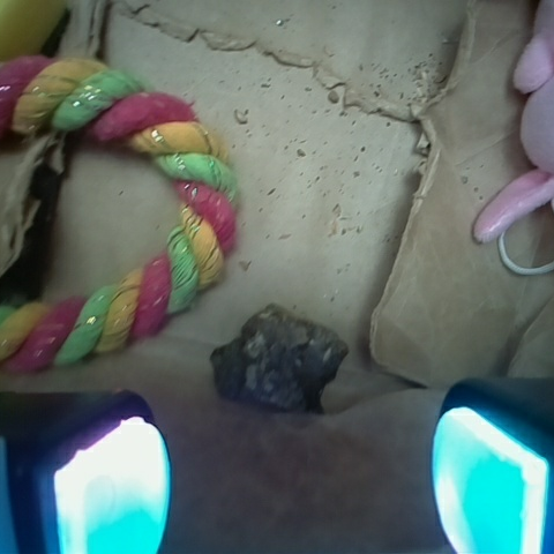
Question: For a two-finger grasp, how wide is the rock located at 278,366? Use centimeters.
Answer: Approximately 3.2 cm.

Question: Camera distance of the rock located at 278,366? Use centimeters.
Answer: Roughly 11.2 cm from the viewpoint.

